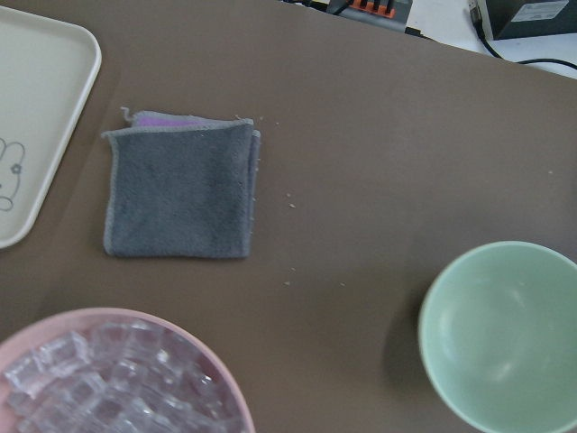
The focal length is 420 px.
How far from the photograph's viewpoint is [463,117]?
1.225 feet

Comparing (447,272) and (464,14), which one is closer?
(447,272)

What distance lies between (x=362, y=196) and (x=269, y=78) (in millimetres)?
140

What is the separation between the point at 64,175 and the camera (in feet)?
1.237

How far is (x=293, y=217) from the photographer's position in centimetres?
36.2

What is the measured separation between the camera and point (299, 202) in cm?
36.5

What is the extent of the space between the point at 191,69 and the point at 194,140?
2.94 inches

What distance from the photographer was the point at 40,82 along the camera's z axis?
1.290 ft

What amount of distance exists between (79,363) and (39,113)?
9.42 inches

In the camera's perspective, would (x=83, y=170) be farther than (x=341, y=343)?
Yes

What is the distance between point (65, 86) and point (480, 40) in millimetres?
462

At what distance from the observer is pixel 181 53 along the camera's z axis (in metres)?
0.395

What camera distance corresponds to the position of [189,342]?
0.894ft

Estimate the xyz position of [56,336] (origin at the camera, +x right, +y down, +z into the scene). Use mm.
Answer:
(-155, 81, 276)

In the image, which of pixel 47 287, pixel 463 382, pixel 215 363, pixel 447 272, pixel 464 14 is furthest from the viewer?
pixel 464 14

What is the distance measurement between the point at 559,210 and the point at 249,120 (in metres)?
0.278

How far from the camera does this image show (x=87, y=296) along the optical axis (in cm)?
35.6

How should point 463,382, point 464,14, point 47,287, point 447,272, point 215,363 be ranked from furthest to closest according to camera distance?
1. point 464,14
2. point 47,287
3. point 463,382
4. point 447,272
5. point 215,363

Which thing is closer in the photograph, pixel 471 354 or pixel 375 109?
pixel 471 354

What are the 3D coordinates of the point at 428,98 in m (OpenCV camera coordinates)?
(0.126, -0.105, 0.378)

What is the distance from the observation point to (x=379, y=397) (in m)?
0.333

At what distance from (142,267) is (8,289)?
11.8 cm

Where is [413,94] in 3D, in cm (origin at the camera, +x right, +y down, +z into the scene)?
(11.3, -11.0, 37.9)
